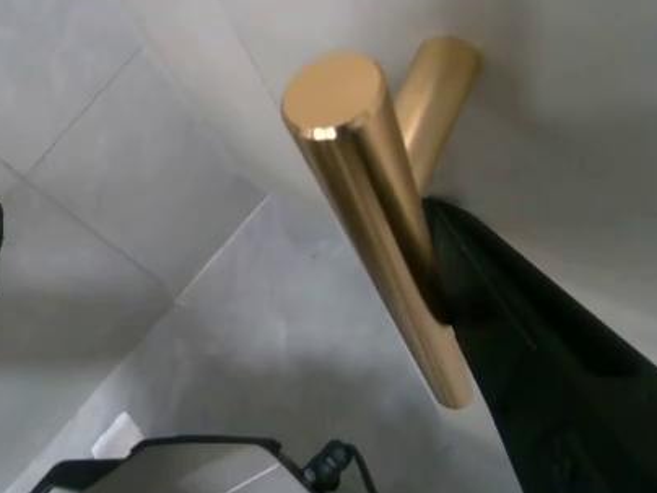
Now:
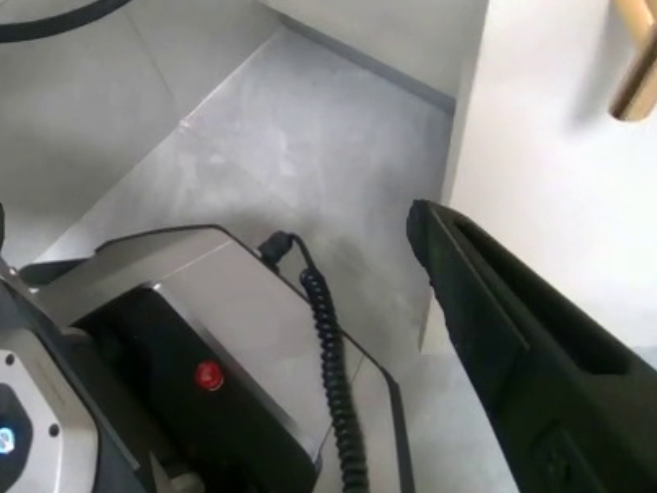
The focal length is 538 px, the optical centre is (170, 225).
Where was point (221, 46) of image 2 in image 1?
[209, 222]
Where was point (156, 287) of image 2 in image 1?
out of view
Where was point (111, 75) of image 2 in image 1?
[85, 281]
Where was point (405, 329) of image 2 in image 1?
out of view
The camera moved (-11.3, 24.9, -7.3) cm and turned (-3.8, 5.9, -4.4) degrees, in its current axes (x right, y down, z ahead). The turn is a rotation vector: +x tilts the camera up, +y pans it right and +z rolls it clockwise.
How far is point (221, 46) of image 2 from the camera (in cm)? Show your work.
In image 1: (209, 222)
Lens distortion: small
With the camera's turn undone = (209, 222) rotated by (3.8, -5.9, 4.4) degrees = (155, 187)
Parallax in y = 187 - 46 = 141 px
Pixels from centre = 187 - 225 = -38 px
Depth = (focal length · move down - pixels from centre · move ahead) / parallax = (538 · 24.9 - (-38) · (-7.3)) / 141 = (13396.2 - 277.4) / 141 = 13118.8 / 141 = 93.0 cm
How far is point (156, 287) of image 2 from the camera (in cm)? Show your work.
In image 1: out of view, so can't triangulate
Depth by eye ≈ 58.0 cm
